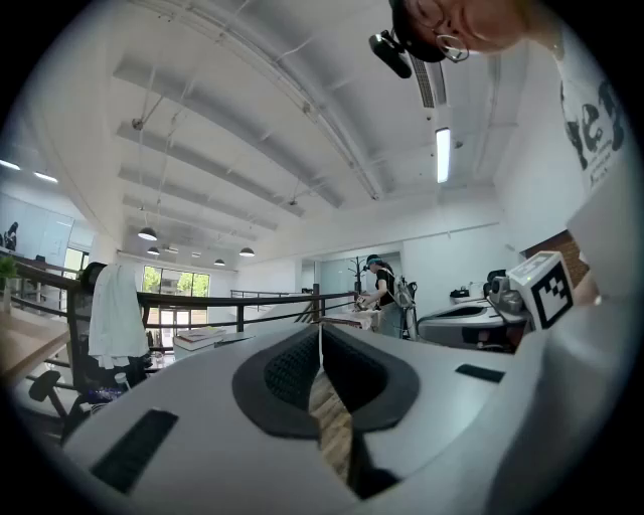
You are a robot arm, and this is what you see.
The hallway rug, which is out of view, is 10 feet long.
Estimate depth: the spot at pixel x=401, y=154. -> 2.68 m.
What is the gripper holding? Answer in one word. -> Nothing
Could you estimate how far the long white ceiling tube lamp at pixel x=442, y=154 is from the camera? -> 1.78 m.
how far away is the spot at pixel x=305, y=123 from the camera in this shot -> 2.18 m.
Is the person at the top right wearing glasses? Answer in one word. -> Yes
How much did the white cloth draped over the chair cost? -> Can't tell from a photo.
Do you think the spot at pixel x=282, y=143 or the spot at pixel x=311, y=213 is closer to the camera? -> The spot at pixel x=282, y=143.
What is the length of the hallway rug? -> The hallway rug is 10 feet long.
